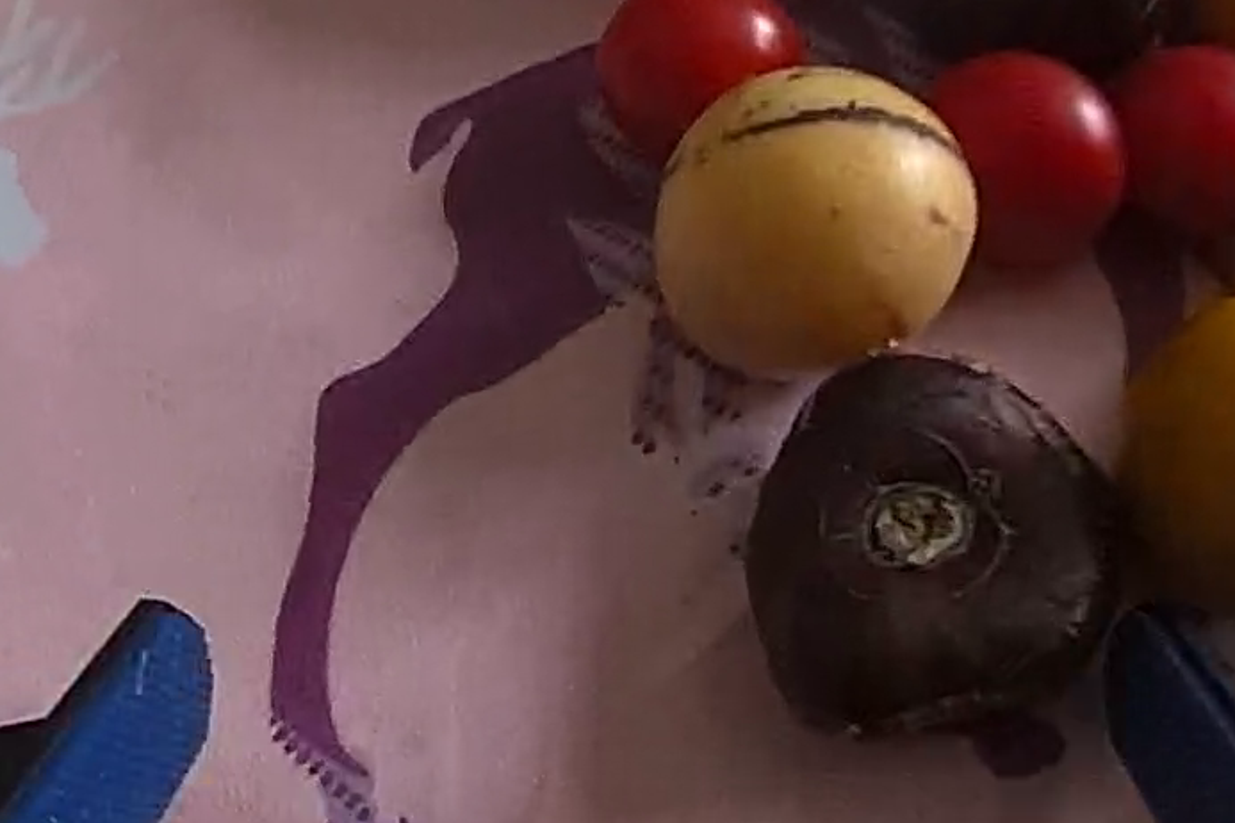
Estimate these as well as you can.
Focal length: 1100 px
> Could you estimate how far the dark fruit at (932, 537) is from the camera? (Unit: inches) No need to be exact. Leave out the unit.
4
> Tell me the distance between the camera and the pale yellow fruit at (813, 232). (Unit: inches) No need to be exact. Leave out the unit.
5
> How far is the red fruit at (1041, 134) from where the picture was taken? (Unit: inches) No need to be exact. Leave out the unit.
5
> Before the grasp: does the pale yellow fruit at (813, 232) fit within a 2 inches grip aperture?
yes
